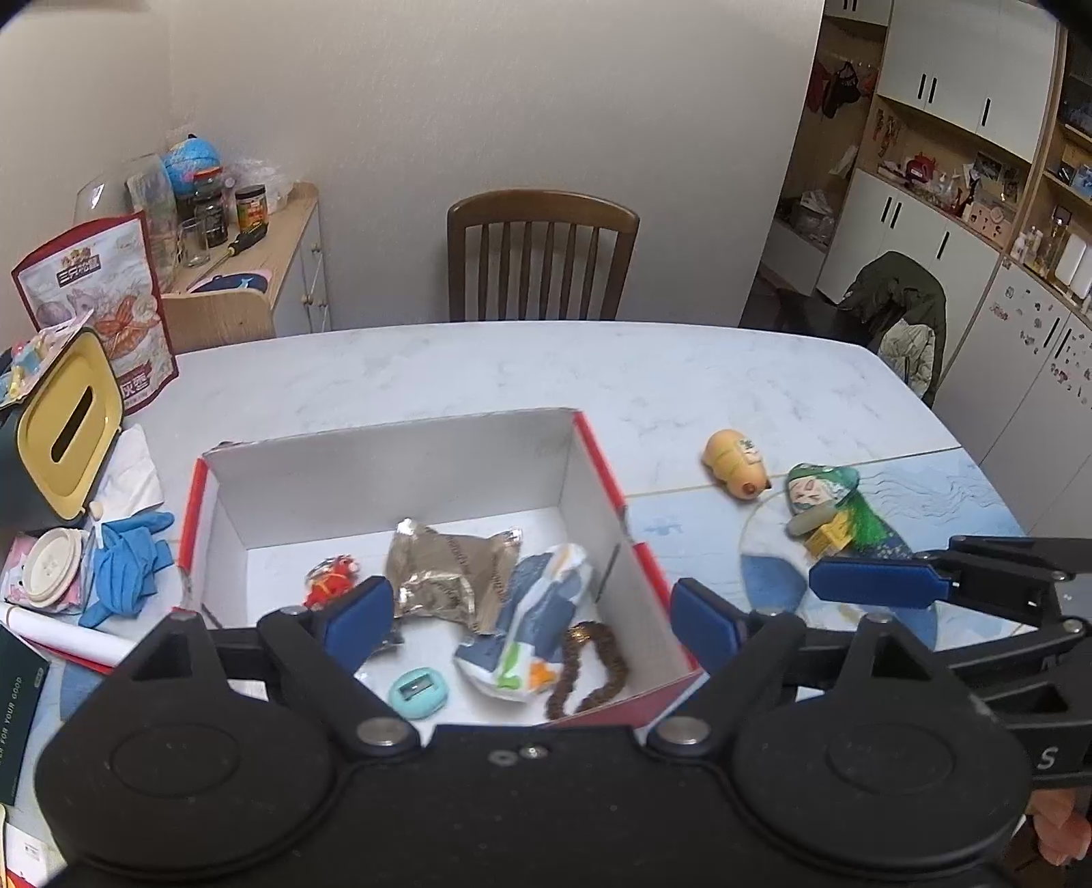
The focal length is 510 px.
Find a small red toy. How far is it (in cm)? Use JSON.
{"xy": [332, 578], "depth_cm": 34.0}
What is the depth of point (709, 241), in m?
1.314
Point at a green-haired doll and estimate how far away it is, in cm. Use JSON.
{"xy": [812, 488], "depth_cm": 44.1}
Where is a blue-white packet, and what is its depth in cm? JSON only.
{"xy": [533, 629], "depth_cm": 29.4}
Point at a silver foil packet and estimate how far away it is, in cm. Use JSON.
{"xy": [444, 567], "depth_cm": 33.3}
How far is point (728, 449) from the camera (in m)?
0.459
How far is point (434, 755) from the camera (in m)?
0.054
